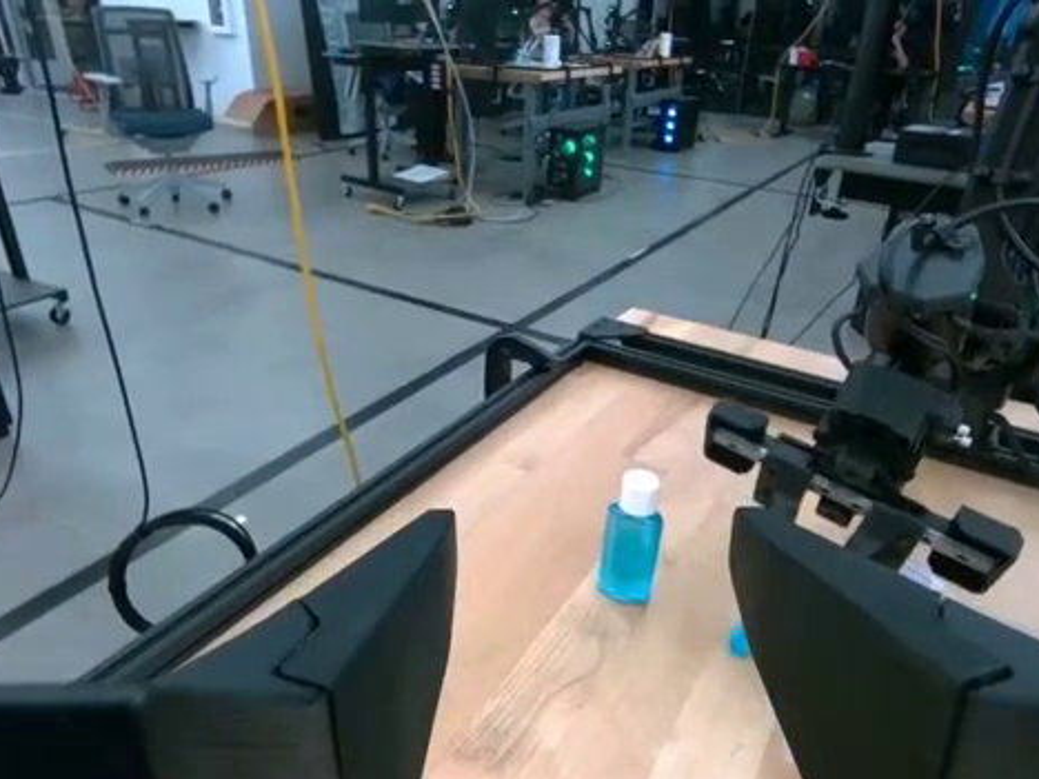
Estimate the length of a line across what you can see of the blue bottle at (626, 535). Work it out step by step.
Physical size ~ 3.4 cm
Opposite edges: (604, 532), (659, 540)
Size in pixels = sqrt((659 - 604)**2 + (540 - 532)**2) = 56 px
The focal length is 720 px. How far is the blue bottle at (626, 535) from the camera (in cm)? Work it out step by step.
Distance = focal length * physical size / size in pixels = 720 * 3.4 / 56 = 43.7 cm
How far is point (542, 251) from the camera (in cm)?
404.5
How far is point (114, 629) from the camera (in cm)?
154.6
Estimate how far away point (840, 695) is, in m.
0.077
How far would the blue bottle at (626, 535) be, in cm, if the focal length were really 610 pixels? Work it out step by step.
Distance = focal length * physical size / size in pixels = 610 * 3.4 / 56 = 37.0 cm
